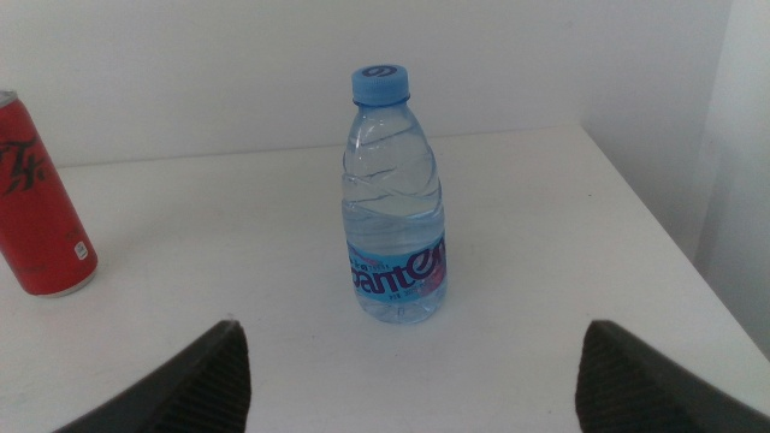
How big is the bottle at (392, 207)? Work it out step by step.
Real size ≈ 16.5 cm
Opposite edges: (385, 65), (398, 323)
Size in the image = √((398 - 385)² + (323 - 65)²) = 258 px
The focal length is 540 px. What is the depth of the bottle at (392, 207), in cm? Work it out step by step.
Distance = focal length × real size / size in the image = 540 × 16.5 / 258 = 34.5 cm
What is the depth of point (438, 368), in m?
0.332
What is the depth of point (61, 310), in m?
0.410
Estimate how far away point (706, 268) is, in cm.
68.0
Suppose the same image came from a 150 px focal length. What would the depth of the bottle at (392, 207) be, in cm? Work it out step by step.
Distance = focal length × real size / size in the image = 150 × 16.5 / 258 = 9.6 cm
